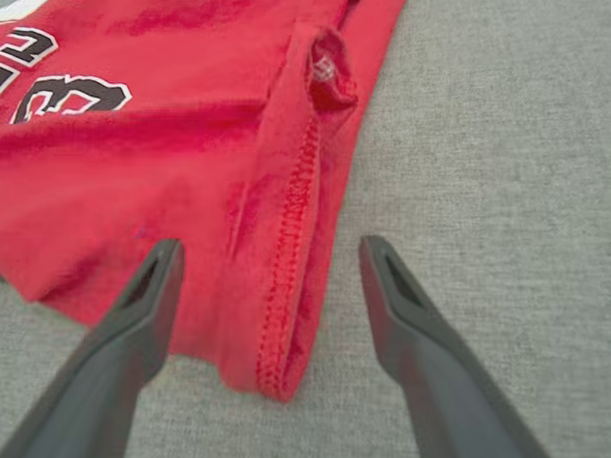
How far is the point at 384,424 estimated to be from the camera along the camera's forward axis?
0.408 feet

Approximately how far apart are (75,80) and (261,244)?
0.165 metres

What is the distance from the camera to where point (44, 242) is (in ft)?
0.500

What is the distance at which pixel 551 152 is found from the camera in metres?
0.161

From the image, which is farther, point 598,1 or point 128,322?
point 598,1

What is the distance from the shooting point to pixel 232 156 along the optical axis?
0.563ft

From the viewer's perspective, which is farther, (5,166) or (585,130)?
(5,166)

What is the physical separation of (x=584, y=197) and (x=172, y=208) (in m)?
0.136

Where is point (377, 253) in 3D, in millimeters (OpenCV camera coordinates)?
(16, 6, 103)

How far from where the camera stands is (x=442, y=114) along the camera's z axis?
0.179m

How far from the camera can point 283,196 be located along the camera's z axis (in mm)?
130

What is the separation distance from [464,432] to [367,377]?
6.5 cm

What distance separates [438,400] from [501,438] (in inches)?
0.40

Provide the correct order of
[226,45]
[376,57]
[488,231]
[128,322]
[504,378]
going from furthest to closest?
1. [226,45]
2. [376,57]
3. [488,231]
4. [504,378]
5. [128,322]

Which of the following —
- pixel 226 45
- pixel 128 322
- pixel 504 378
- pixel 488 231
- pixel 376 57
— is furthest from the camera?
pixel 226 45

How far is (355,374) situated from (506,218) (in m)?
0.070

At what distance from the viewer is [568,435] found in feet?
0.385

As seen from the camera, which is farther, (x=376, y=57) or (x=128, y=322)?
(x=376, y=57)

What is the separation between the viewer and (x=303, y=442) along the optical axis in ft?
0.411

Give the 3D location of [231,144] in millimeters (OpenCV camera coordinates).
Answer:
(-30, -35, 177)

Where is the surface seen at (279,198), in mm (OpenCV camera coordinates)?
(-8, -9, 130)

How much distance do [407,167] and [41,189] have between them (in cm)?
14.9

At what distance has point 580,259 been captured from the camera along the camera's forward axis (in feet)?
0.457
